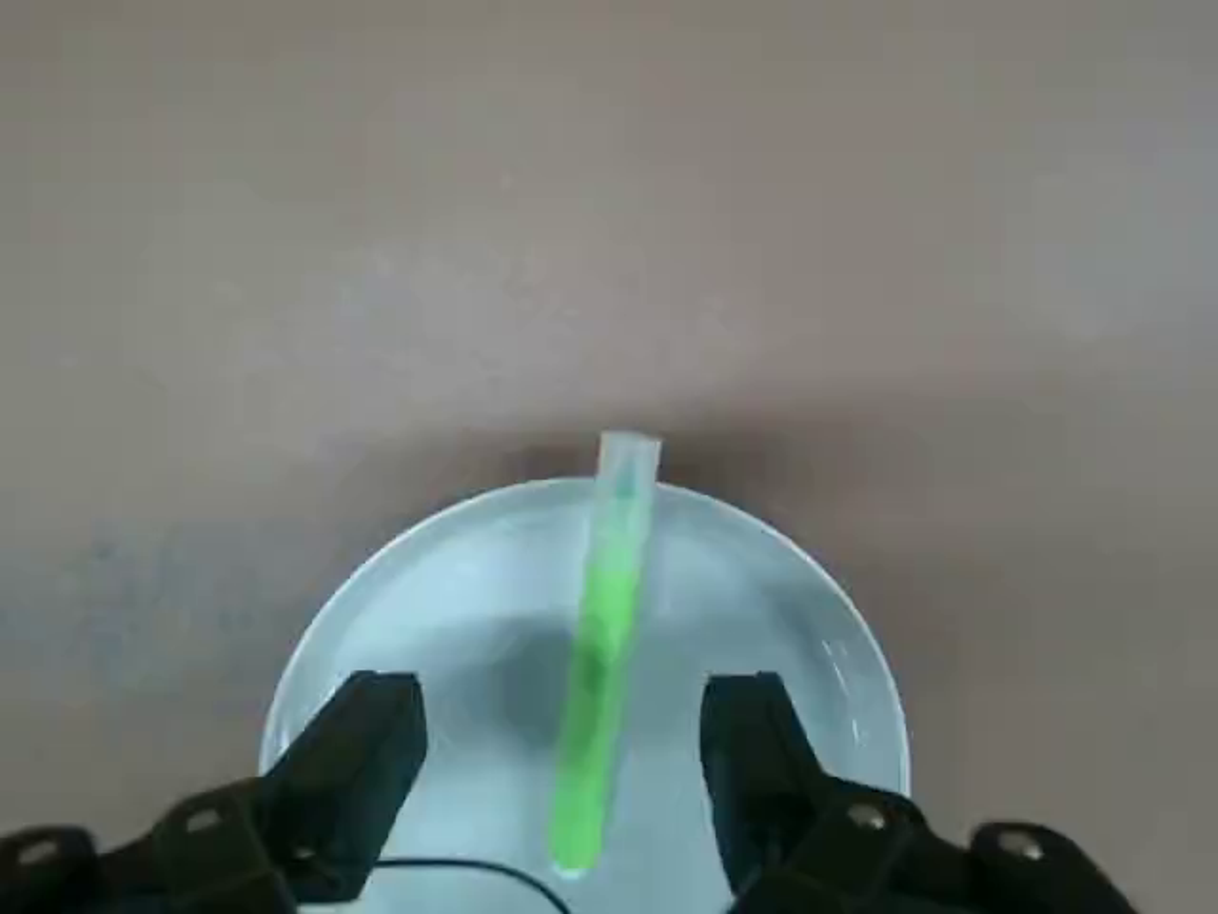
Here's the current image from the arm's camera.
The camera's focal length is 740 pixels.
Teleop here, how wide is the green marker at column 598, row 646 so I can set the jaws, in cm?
1.6 cm
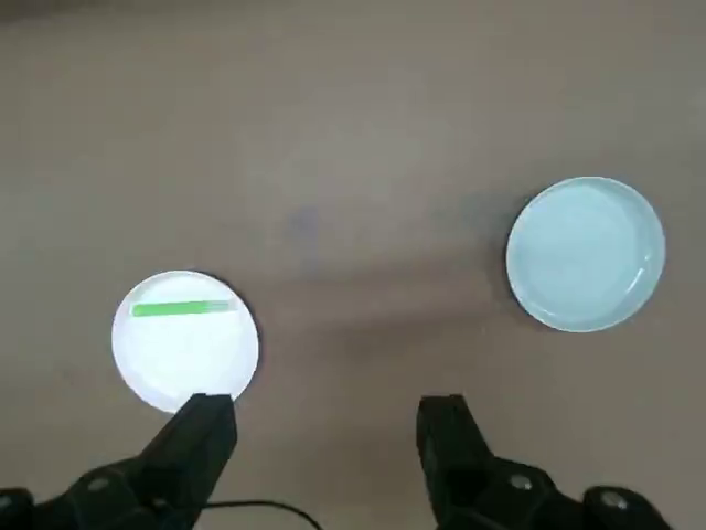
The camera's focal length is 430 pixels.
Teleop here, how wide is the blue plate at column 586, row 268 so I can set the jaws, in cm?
18.7 cm
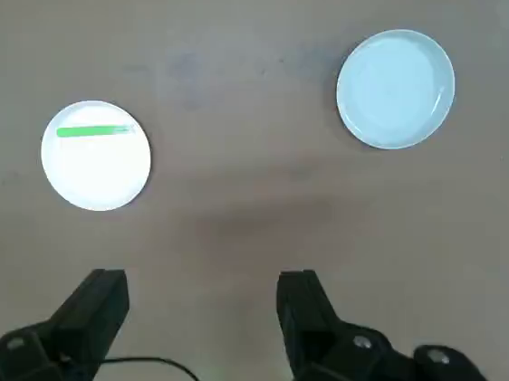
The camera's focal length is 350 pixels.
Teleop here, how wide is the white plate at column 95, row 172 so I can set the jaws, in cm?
19.0 cm
